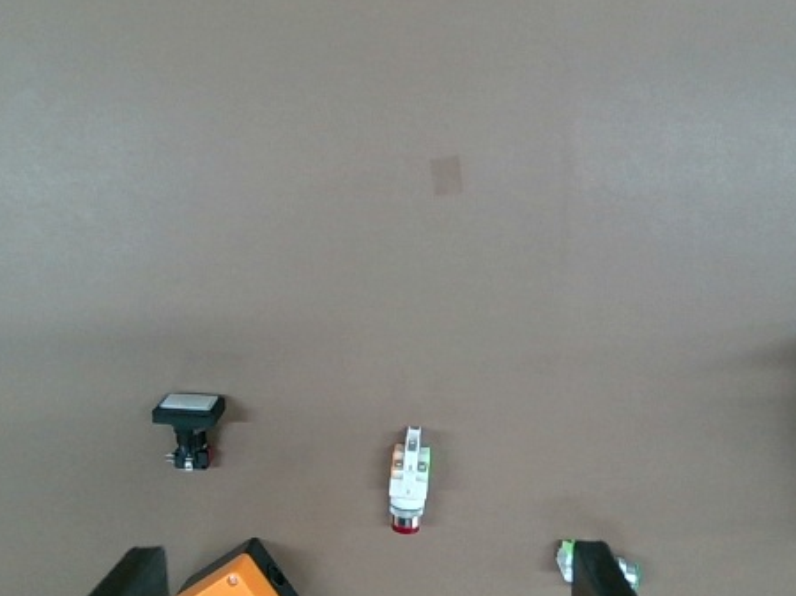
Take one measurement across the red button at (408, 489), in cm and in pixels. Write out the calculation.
True size ≈ 8.7 cm
Edge pixels: (404, 533), (414, 427)
Size in the image = √((414 − 404)² + (533 − 427)²) = 106 px
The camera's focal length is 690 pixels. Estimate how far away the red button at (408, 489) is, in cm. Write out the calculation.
Distance = focal length × true size ÷ size in the image = 690 × 8.7 ÷ 106 = 56.6 cm
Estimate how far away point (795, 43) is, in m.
0.535
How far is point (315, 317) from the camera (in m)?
0.564
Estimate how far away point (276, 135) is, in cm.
54.8
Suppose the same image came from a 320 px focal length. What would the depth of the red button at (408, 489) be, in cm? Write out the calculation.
Distance = focal length × true size ÷ size in the image = 320 × 8.7 ÷ 106 = 26.3 cm
